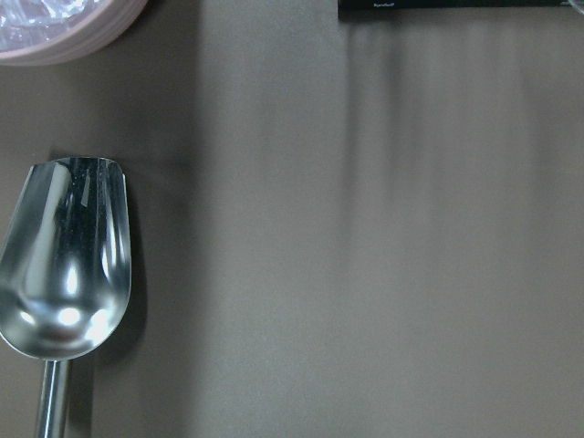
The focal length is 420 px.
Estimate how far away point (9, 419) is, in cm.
33.7
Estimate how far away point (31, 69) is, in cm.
32.6
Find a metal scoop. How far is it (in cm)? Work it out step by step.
Pixel: (69, 256)
Edge pixels: (65, 158), (65, 406)
Size in pixels = 406 - 158 = 248 px
Physical size ~ 17.9 cm
Distance = focal length * physical size / size in pixels = 420 * 17.9 / 248 = 30.3 cm
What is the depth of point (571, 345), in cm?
34.3
